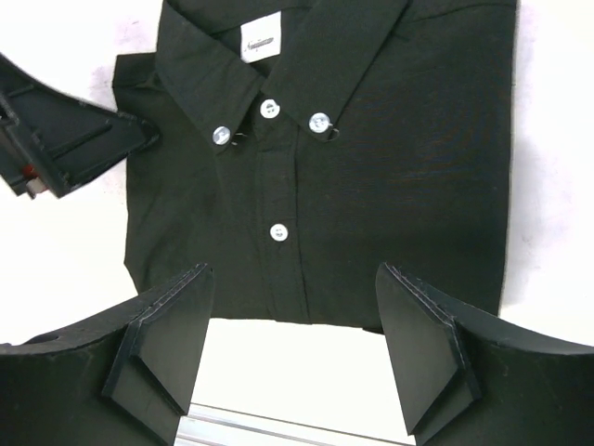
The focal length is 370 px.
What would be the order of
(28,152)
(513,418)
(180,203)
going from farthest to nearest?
1. (180,203)
2. (28,152)
3. (513,418)

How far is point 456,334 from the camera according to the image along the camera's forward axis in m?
0.078

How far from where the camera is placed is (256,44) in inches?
9.12

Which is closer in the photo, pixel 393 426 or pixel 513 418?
pixel 513 418

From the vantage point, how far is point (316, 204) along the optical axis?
0.226 metres

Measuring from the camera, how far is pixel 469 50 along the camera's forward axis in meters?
0.183

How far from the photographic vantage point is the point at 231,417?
14.10 inches

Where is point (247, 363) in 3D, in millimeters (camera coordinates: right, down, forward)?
(-44, 130, 335)

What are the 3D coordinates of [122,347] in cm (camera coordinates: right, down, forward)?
(-3.5, 2.6, 7.5)

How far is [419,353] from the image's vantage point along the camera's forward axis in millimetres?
100

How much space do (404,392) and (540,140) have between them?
184mm

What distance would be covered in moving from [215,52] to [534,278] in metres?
0.251

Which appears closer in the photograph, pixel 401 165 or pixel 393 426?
pixel 401 165

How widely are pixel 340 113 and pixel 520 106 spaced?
0.361ft

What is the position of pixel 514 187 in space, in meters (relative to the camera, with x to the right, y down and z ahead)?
(0.138, -0.022, 0.228)

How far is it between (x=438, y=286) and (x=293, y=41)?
166 mm

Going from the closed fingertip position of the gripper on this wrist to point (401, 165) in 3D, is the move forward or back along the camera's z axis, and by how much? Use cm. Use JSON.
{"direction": "forward", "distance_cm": 5.5}

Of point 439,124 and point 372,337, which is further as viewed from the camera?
point 372,337

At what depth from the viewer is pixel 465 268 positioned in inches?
7.96

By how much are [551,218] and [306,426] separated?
26.0 cm

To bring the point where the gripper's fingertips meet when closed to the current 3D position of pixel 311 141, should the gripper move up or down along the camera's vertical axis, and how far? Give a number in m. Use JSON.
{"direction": "up", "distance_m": 0.067}

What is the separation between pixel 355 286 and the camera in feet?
0.763

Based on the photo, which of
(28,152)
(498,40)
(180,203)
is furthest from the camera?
(180,203)

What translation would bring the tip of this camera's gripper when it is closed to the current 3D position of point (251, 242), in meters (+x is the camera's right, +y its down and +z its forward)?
(-0.027, -0.004, 0.108)

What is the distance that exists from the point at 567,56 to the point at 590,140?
1.97 inches

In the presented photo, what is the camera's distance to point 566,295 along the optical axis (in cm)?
23.1

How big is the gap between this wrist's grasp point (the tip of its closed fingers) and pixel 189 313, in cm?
4.5
